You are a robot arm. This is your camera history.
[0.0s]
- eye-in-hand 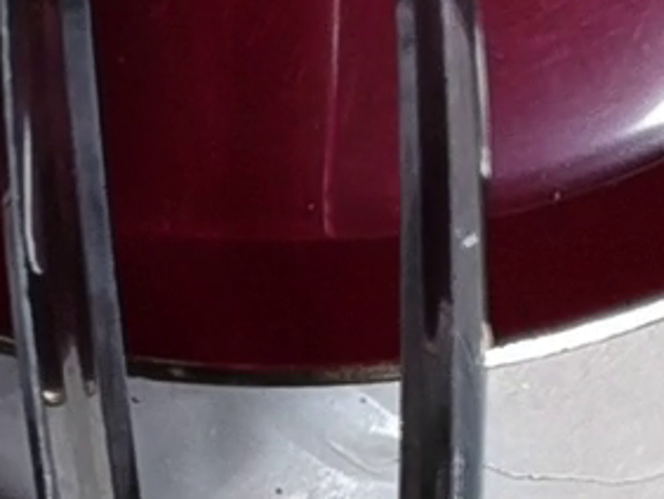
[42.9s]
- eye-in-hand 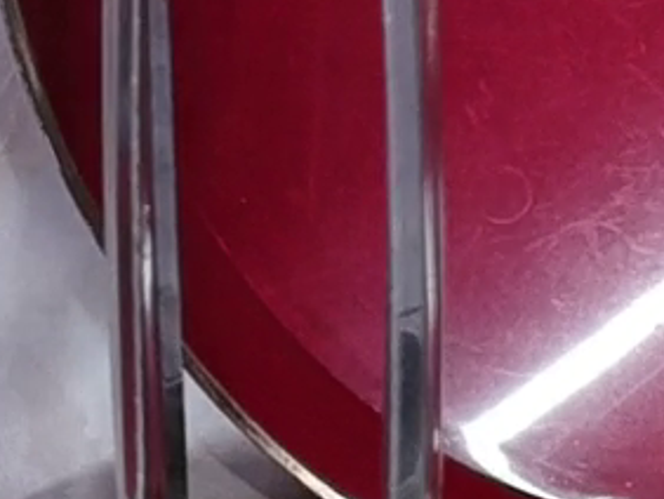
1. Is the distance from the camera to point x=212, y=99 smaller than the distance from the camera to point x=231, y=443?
yep
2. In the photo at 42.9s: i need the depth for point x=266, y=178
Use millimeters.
136
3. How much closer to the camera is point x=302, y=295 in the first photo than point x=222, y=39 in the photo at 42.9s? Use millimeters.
24
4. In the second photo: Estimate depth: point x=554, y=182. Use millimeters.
143
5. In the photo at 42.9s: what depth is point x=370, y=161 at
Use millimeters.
138
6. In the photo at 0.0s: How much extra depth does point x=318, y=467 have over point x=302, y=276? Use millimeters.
23
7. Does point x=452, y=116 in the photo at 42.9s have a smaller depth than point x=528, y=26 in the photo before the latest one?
nope
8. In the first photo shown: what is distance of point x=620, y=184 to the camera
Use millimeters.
115
